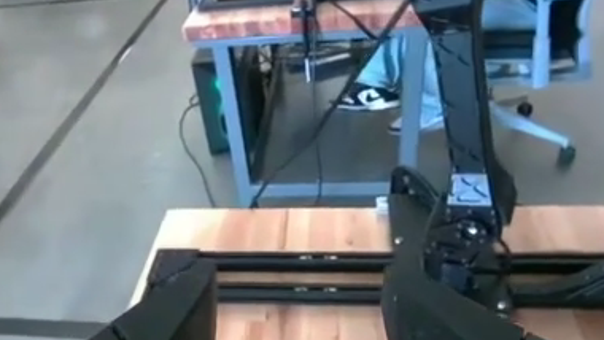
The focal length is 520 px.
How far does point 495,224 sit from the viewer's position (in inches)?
21.82

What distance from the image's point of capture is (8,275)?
1857mm

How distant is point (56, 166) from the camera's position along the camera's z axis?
8.052 ft

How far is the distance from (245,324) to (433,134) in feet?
6.47

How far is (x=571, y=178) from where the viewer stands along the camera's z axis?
2.13 meters

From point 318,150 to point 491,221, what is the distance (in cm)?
152.8

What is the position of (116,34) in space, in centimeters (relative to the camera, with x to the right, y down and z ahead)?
(-141.0, -103.0, 386.6)

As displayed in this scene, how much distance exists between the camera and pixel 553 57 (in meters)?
1.95

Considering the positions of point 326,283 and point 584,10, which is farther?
point 584,10

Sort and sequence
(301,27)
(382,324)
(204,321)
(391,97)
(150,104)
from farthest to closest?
(150,104) → (391,97) → (301,27) → (382,324) → (204,321)

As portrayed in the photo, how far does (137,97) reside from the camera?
117.80 inches

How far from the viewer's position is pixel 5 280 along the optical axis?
1.83 meters

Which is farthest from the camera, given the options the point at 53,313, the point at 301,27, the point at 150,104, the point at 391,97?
the point at 150,104

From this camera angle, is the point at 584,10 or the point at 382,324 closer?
the point at 382,324

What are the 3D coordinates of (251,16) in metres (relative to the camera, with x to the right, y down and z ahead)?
(-0.148, -0.440, 1.511)

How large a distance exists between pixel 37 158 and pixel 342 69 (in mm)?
1599

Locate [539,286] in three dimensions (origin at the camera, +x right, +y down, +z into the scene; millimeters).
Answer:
(273, 136, 611)

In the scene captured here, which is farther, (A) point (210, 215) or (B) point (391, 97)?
(B) point (391, 97)

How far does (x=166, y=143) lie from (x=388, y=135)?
111.2cm

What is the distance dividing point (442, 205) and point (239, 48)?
1.24 m

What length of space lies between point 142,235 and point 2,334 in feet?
2.00

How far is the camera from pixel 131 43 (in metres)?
3.70

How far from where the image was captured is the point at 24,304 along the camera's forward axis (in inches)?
68.12
